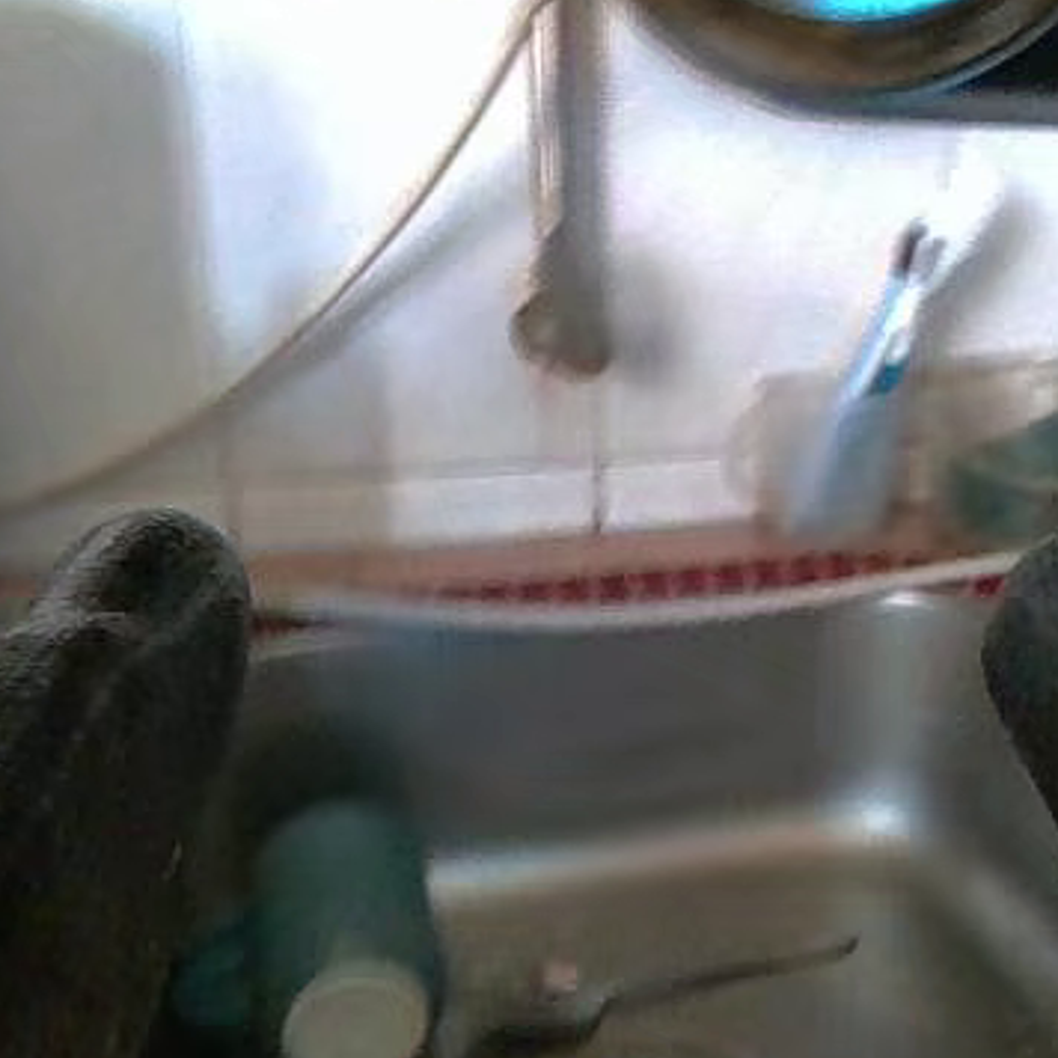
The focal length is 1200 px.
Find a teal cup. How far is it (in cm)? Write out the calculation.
Pixel: (334, 934)
Opposite edges: (250, 952), (436, 940)
Apparent size = sqrt((436 - 250)^2 + (952 - 940)^2) = 186 px
Actual size: about 7.4 cm
Distance = focal length * actual size / apparent size = 1200 * 7.4 / 186 = 47.7 cm
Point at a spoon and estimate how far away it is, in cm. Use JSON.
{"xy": [661, 988], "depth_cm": 53.3}
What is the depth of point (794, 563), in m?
0.592
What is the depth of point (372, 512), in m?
0.613
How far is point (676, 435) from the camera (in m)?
0.635
